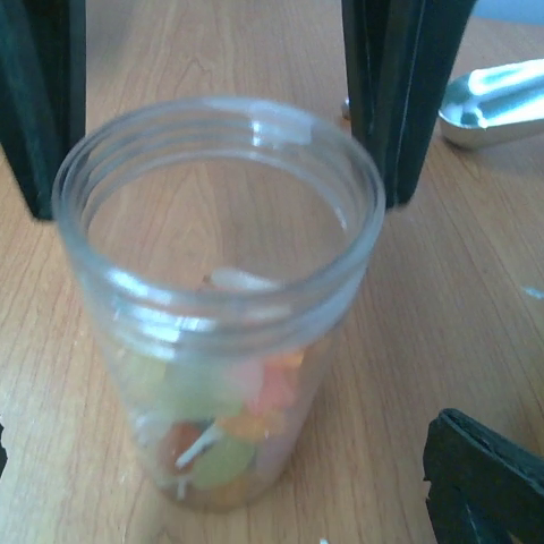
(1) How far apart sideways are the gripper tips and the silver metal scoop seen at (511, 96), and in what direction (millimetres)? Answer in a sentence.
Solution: Measured left/right from the fingertips, the silver metal scoop seen at (511, 96) sits 208 mm to the right.
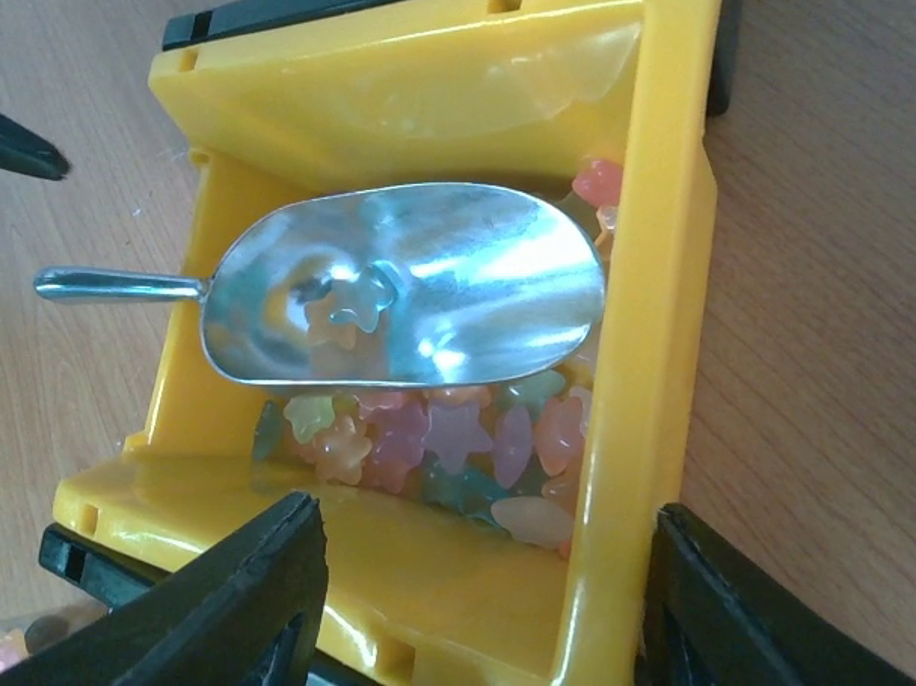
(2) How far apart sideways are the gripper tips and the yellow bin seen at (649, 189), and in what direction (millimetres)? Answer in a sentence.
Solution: Measured left/right from the fingertips, the yellow bin seen at (649, 189) sits 23 mm to the right.
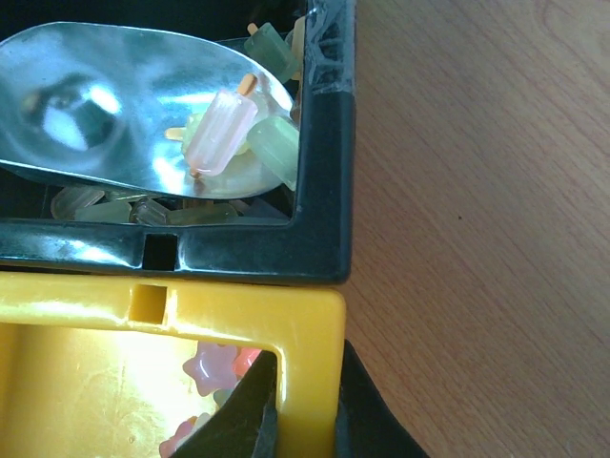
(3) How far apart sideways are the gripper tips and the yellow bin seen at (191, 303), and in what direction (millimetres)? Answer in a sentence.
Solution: Measured left/right from the fingertips, the yellow bin seen at (191, 303) sits 22 mm to the left.
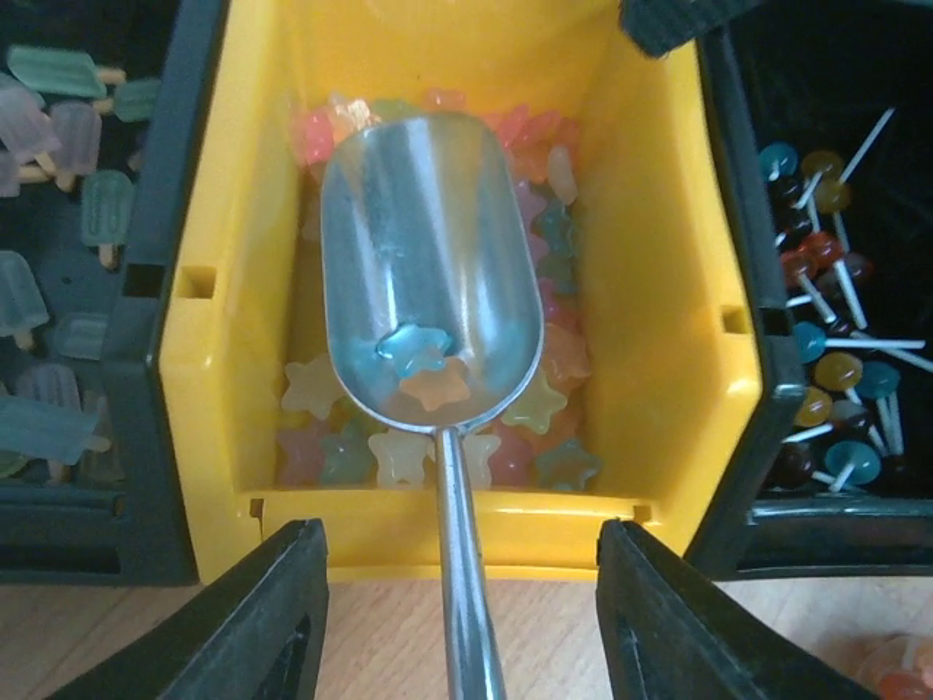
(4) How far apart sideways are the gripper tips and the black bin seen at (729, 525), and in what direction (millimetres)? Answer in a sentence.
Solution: Measured left/right from the fingertips, the black bin seen at (729, 525) sits 67 mm to the right.
